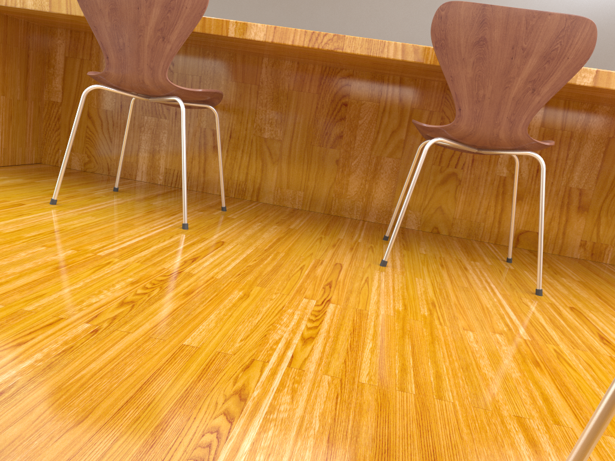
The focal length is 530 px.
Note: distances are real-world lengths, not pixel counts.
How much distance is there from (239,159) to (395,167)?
0.62 metres

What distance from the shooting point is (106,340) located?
2.52 ft

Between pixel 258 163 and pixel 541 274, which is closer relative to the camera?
pixel 541 274

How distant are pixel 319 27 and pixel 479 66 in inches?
35.2

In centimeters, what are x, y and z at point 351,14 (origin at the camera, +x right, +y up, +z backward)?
(17, 82, -201)

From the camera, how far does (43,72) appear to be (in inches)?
85.9

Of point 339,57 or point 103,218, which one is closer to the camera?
point 103,218

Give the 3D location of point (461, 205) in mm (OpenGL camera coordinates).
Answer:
(585, 95, -2024)

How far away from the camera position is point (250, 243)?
1457mm

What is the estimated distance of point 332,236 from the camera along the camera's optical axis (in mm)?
1707

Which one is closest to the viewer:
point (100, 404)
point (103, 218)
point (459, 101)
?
point (100, 404)

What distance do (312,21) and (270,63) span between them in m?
0.23

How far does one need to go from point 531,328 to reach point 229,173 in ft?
4.49

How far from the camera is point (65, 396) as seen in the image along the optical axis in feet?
2.01

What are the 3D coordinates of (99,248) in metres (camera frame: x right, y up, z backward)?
(-0.47, -0.04, -1.20)

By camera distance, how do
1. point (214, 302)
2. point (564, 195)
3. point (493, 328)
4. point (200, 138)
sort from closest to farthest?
1. point (214, 302)
2. point (493, 328)
3. point (564, 195)
4. point (200, 138)

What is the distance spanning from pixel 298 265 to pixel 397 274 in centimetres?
26

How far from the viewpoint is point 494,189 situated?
200cm

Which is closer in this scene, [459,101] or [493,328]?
[493,328]

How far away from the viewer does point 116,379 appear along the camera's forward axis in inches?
26.2

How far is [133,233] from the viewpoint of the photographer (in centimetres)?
137

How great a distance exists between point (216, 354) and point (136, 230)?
0.73 m

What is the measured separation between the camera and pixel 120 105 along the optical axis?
217cm
